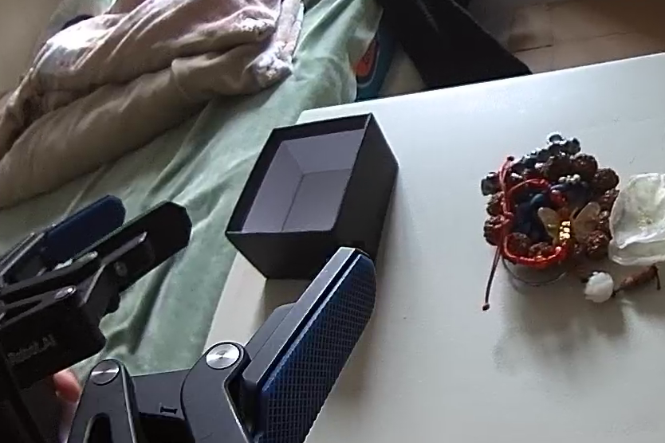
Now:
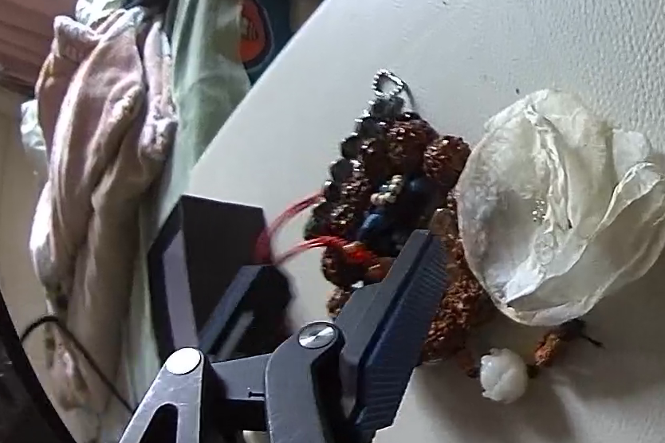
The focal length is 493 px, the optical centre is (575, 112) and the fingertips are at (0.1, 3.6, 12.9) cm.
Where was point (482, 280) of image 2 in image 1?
[613, 233]
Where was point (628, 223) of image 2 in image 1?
out of view
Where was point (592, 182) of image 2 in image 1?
out of view
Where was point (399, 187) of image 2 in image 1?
[576, 180]
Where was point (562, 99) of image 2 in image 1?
out of view
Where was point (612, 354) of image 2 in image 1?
[662, 293]
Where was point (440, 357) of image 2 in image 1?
[562, 267]
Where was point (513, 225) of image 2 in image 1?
[635, 218]
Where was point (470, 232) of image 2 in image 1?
[615, 212]
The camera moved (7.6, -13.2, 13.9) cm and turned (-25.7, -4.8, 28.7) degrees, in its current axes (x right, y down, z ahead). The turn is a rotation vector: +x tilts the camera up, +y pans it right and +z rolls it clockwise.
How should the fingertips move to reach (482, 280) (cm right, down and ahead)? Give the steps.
Match in image 1: (613, 233)
Lens distortion: small
With the camera's turn undone = (613, 233) rotated by (25.7, 4.8, -28.7) degrees = (653, -27)
Disparity in y = -27 - 280 = -307 px
Pixels from centre = -27 - 112 = -139 px
Depth = (focal length · move down - pixels from centre · move ahead) / disparity = (493 · (-13.2) - (-139) · 13.9) / (-307) = (-6507.6 - (-1932.1)) / (-307) = -4575.5 / (-307) = 14.9 cm
Right of the camera ≈ -3.0 cm
Down from the camera ≈ 5.4 cm
From the fingertips = (right, down, depth) - fingertips = (-3.0, 5.4, 14.9) - (0.1, 3.6, 12.9) = (-3.1, 1.8, 2.0) cm
Is that point where the fingertips would close? no
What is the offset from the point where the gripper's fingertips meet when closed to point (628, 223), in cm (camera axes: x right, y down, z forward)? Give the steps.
Match in image 1: out of view, so can't triangulate
Estimated depth ≈ 13.3 cm
Right of the camera = (x - centre x) · depth / focal length = (628 - 575) · 13.3 / 493 = 1.4 cm
Down from the camera = (y - centre y) · depth / focal length = (223 - 112) · 13.3 / 493 = 3.0 cm
From the fingertips = (right, down, depth) - fingertips = (1.4, 3.0, 13.3) - (0.1, 3.6, 12.9) = (1.3, -0.6, 0.4) cm
Is that point where the fingertips would close? maybe
